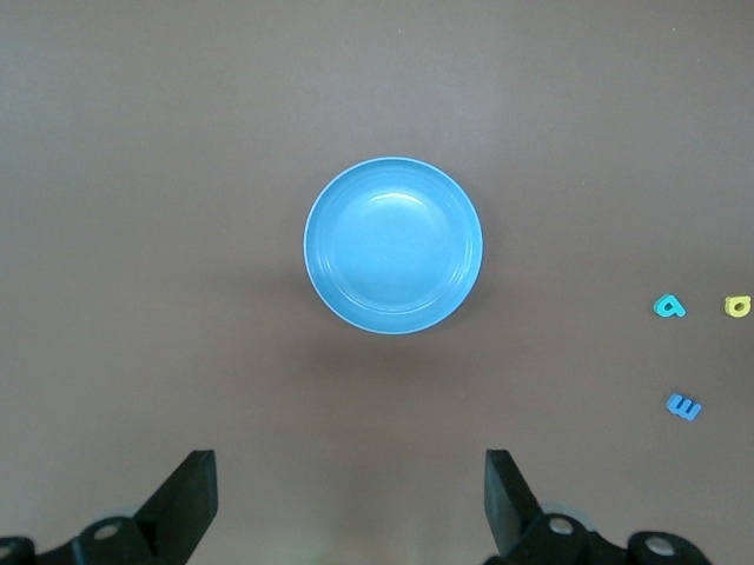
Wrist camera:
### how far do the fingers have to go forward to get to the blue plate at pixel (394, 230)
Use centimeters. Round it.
36

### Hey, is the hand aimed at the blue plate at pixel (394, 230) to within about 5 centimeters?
No.

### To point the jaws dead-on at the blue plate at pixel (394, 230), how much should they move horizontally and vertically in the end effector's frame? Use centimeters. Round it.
right 2 and up 10

